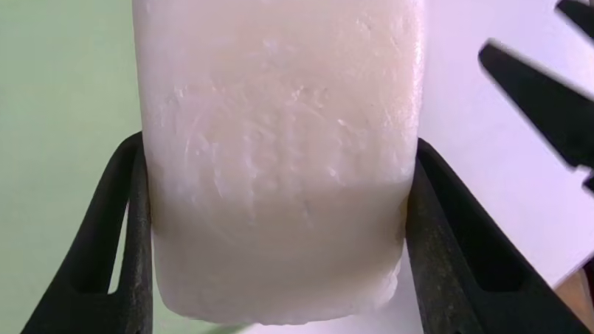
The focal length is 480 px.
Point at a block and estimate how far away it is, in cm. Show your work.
Pixel: (275, 123)
Edges: (143, 137), (416, 134)
Span in the image = sqrt((416 - 143)**2 + (137 - 134)**2) = 273 px
True span ~ 5.7 cm
Depth = focal length * true span / span in the image = 480 * 5.7 / 273 = 10.0 cm
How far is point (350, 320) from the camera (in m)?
0.40
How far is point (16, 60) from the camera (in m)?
0.28
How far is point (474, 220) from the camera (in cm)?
8.8
